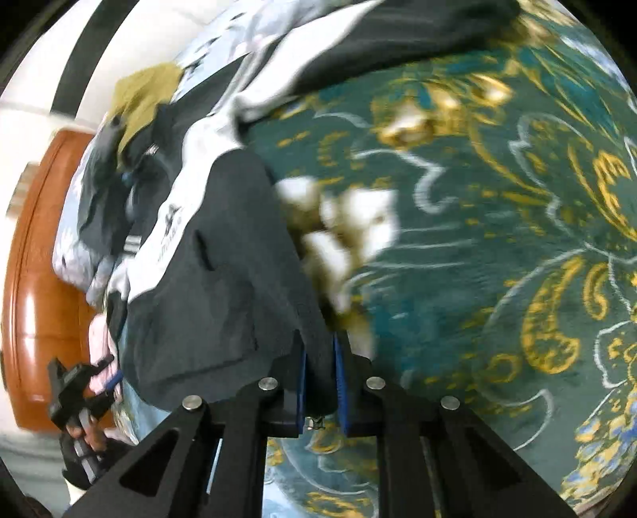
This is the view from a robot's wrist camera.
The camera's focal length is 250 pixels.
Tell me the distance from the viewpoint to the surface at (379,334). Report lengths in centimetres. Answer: 13.5
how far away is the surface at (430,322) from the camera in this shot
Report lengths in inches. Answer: 4.7
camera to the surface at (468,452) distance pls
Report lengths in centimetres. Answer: 4.2
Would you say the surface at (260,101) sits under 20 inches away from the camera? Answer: Yep.
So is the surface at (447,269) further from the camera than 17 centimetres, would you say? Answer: Nope.
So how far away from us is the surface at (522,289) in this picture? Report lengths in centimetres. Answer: 8.9
